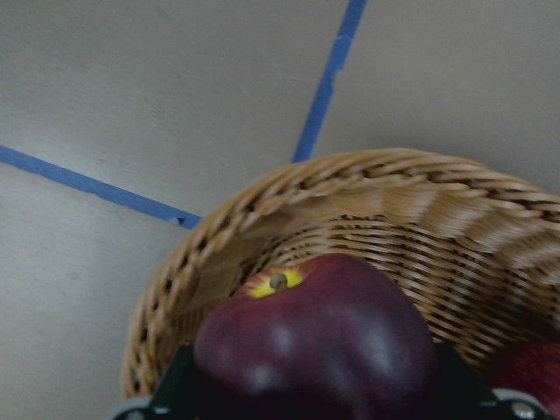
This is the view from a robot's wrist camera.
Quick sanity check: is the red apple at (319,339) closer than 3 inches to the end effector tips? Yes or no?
yes

